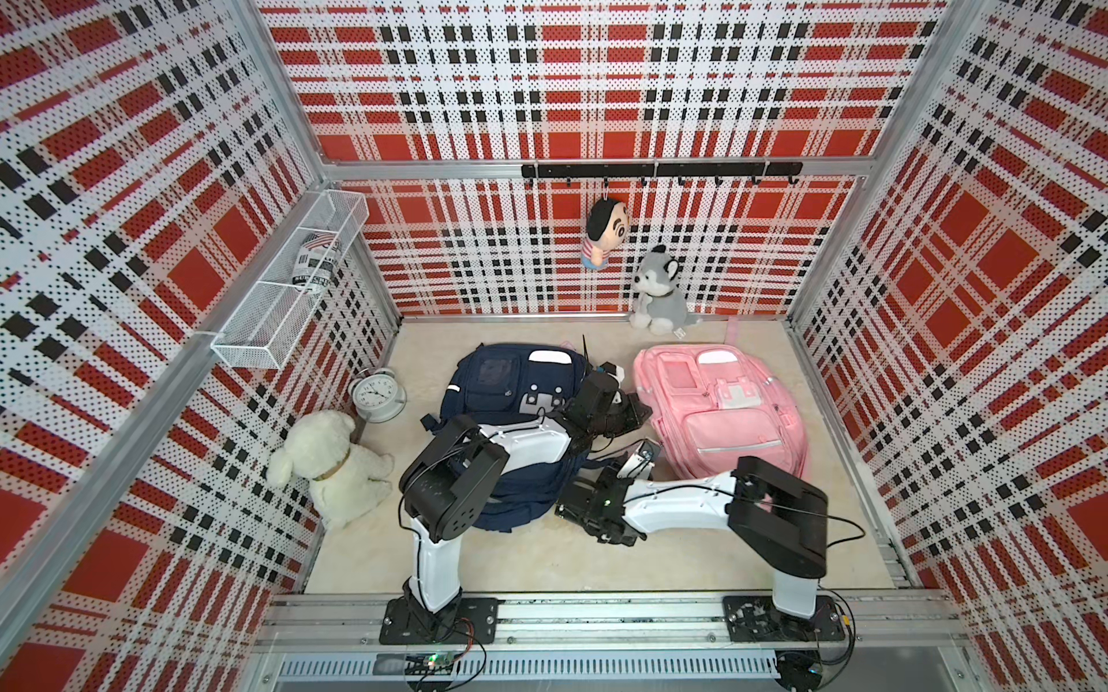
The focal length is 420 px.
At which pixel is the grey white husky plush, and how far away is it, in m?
(658, 299), 1.115 m
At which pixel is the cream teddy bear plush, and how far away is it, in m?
(346, 482), 0.814 m
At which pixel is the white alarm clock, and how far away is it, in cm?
(380, 397), 101.2 cm
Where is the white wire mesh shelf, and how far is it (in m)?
(261, 333), 0.694 m
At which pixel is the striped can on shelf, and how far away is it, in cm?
(318, 258), 76.3 cm
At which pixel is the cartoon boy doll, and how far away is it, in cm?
(607, 220), 92.1 cm
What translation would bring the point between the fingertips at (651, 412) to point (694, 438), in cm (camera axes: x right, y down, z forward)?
8.7, 5.2, -1.7
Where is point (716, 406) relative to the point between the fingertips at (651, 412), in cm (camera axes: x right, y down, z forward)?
15.9, -0.5, 6.5
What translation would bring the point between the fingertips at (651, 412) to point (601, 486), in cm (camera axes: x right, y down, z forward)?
-11.3, 12.5, -10.8
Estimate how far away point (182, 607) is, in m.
0.601
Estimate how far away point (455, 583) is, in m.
0.643
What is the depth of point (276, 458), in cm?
76.3
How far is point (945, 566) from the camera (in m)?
0.777
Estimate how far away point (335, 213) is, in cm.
92.4
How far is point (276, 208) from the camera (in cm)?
79.9
